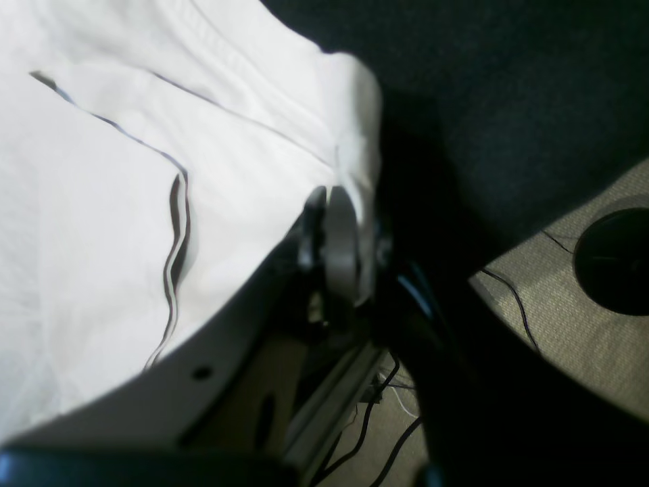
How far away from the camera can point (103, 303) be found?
23.9 cm

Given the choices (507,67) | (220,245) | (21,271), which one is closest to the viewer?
(507,67)

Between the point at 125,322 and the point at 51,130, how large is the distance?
116mm

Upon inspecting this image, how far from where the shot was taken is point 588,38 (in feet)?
0.324

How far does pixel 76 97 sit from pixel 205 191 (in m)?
0.091

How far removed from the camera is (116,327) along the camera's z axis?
9.46 inches

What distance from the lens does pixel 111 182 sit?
8.10 inches

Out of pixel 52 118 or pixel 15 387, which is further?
pixel 15 387

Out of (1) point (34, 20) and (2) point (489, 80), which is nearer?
(2) point (489, 80)

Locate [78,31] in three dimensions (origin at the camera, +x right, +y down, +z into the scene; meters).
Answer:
(-0.116, -0.101, 0.186)

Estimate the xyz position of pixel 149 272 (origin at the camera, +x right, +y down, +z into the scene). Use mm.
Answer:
(-95, 16, 211)

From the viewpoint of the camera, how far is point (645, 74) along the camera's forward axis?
95 millimetres

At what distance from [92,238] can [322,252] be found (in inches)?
7.45

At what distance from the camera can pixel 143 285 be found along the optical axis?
21.7 centimetres

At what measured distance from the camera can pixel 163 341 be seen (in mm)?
222

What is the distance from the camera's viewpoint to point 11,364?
1.046 ft

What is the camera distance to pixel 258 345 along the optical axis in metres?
0.065

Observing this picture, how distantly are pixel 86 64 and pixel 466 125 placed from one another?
185 millimetres

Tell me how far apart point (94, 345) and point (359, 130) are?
0.789 feet

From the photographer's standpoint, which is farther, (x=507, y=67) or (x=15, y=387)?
(x=15, y=387)

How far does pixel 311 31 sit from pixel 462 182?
7.7 centimetres

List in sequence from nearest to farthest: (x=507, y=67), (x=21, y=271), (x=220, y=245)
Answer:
(x=507, y=67)
(x=220, y=245)
(x=21, y=271)

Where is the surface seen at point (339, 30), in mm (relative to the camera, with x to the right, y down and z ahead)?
(6, -75, 130)
